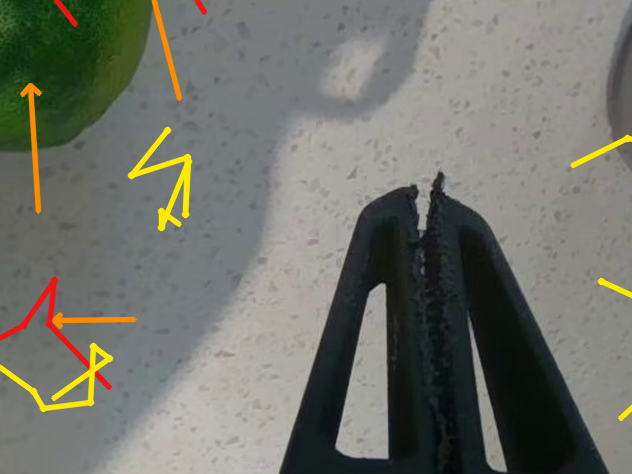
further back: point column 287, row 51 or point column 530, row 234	Point column 530, row 234
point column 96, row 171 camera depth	235 millimeters
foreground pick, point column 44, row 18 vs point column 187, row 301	Point column 44, row 18
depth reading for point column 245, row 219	265 millimeters
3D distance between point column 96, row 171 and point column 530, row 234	173 millimeters
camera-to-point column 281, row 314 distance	290 millimeters
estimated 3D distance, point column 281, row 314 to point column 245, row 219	43 millimeters
